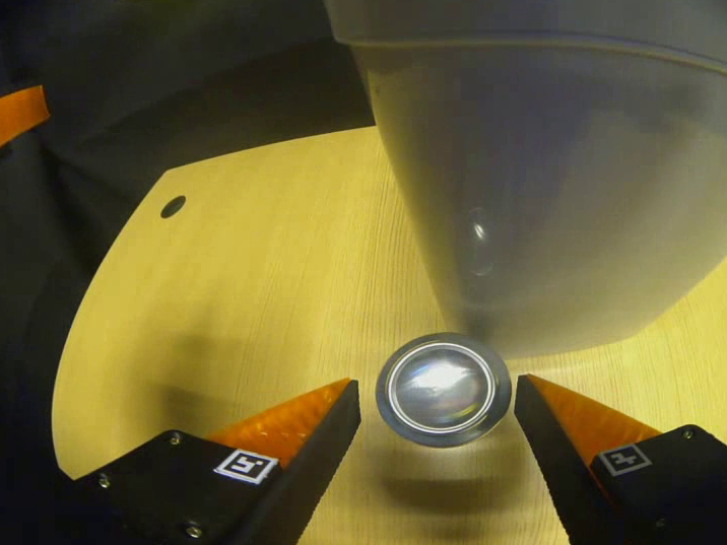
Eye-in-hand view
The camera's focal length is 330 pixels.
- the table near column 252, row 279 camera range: 35.5 cm.
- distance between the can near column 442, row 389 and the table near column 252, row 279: 28.3 cm.
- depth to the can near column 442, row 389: 12.5 cm.
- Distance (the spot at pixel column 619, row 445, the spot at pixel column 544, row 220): 9.0 cm.
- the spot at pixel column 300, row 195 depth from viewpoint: 41.2 cm.
